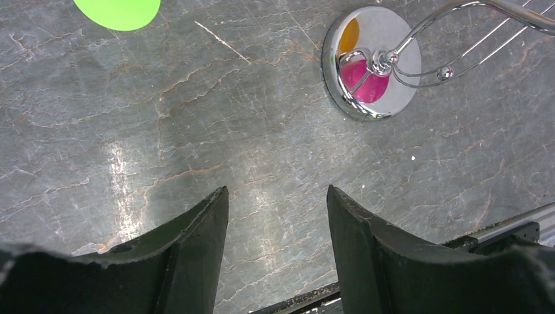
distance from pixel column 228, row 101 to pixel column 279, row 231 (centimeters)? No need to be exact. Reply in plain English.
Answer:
Pixel column 279, row 231 lies at a distance from pixel column 228, row 101 of about 17 centimeters.
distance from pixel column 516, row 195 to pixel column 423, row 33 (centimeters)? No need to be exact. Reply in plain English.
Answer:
Pixel column 423, row 33 lies at a distance from pixel column 516, row 195 of about 37 centimeters.
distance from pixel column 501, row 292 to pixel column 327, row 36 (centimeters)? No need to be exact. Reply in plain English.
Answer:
Pixel column 327, row 36 lies at a distance from pixel column 501, row 292 of about 35 centimeters.
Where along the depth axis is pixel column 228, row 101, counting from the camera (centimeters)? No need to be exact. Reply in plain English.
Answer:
Pixel column 228, row 101 lies at roughly 31 centimeters from the camera.
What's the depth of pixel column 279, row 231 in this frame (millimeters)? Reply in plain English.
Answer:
The depth of pixel column 279, row 231 is 344 millimeters.
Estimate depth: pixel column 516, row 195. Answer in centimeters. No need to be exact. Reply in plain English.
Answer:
Along the camera's viewing axis, pixel column 516, row 195 is 53 centimeters out.
